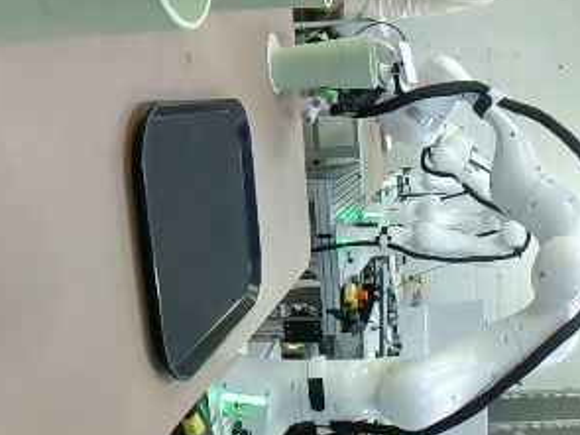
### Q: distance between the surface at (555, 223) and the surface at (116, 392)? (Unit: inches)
35.2 inches

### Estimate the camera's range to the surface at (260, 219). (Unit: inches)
37.1 inches

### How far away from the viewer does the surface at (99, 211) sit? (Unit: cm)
52.8 centimetres

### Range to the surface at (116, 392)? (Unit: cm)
54.7 centimetres

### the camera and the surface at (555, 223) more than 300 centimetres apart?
no

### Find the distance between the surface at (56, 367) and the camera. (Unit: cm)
46.2 centimetres

